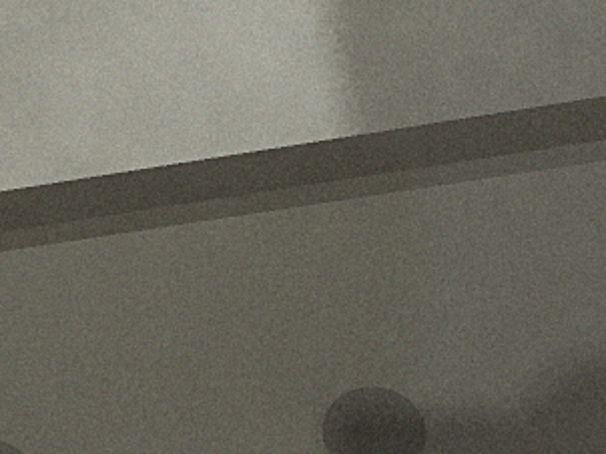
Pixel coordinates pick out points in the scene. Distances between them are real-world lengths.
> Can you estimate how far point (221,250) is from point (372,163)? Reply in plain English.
Close to 2.2 cm.
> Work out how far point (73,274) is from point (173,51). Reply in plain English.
Straight line: 69.6 cm.
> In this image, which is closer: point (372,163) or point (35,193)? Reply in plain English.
Closer: point (372,163)
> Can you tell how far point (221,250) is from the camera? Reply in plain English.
Depth: 11.1 cm.
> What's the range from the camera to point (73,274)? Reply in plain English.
Close to 11.5 cm.
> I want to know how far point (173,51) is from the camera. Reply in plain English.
The camera is 78.8 cm from point (173,51).
